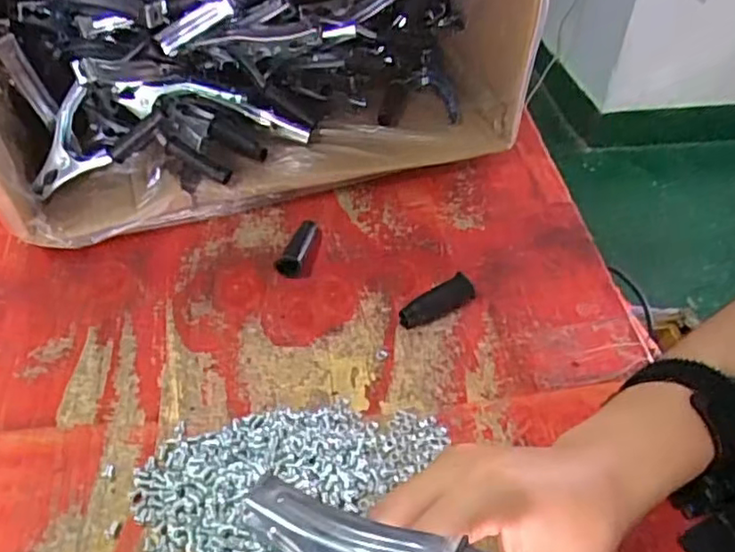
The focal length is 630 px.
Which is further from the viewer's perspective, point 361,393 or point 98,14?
point 98,14

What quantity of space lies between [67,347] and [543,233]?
420 mm

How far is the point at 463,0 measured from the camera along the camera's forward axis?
0.655 m

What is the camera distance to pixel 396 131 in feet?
2.120

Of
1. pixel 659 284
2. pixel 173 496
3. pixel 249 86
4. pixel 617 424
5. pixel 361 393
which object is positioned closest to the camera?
pixel 617 424

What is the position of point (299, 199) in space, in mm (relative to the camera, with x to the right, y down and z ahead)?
(-66, -74, 609)

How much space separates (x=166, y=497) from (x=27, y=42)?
0.452 metres

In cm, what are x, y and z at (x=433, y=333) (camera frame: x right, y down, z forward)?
(5.2, 4.5, 50.2)

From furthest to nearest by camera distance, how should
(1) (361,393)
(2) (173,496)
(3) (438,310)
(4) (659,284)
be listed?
1. (4) (659,284)
2. (3) (438,310)
3. (1) (361,393)
4. (2) (173,496)

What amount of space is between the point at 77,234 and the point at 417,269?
12.05 inches

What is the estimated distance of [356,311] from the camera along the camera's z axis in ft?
1.693

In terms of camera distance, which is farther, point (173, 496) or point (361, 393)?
point (361, 393)

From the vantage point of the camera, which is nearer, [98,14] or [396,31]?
[98,14]

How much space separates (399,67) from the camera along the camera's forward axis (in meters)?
0.703

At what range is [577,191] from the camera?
5.875 feet

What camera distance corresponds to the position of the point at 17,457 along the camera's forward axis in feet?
1.385

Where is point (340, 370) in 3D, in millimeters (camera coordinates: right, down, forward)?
(-21, 72, 478)

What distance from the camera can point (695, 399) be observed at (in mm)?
312

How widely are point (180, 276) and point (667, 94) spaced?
65.55 inches

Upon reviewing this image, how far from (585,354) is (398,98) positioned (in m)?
0.353

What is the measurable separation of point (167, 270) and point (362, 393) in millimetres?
217

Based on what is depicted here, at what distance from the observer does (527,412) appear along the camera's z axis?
0.451 m

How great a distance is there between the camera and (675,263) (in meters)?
1.663
